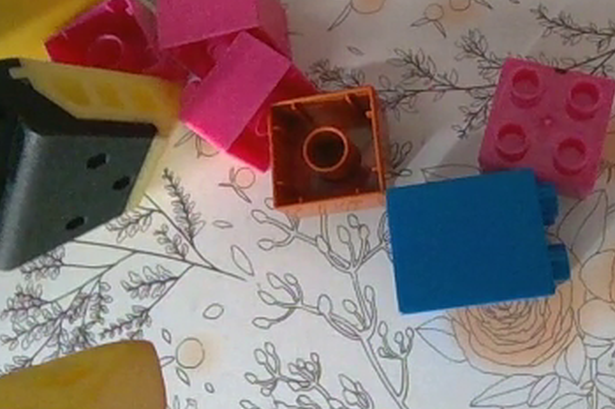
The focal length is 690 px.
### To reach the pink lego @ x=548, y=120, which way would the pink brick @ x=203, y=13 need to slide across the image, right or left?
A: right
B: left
A

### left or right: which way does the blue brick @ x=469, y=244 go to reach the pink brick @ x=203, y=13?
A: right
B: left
B

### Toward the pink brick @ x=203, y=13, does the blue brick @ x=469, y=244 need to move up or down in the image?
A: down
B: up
B

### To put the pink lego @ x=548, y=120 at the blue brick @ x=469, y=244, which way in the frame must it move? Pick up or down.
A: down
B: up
A

